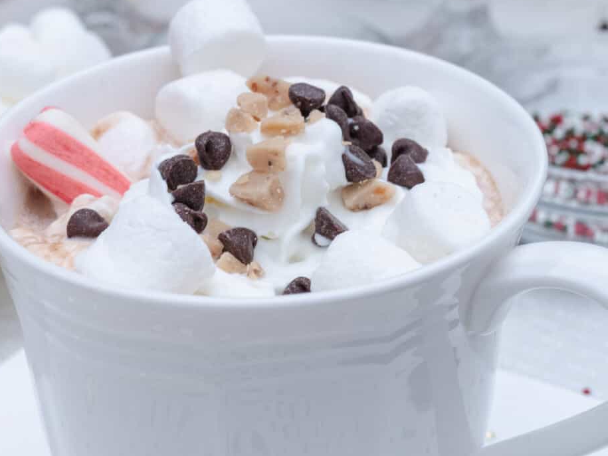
Give me the range from the camera to the red and white striped peppermint stick at x=65, y=159. (Unit: inches) Just the number.
9.5
Report the depth value at the mug rim. (Unit: inches) Just the number.
7.7
Distance between the mug rim at x=256, y=304 and the red and white striped peppermint stick at x=65, y=159 please
(Unit: inches) Just the number.
2.3
Could you estimate how far the chocolate chip at x=86, y=224 is from the camera in inches? Just the number.
9.1
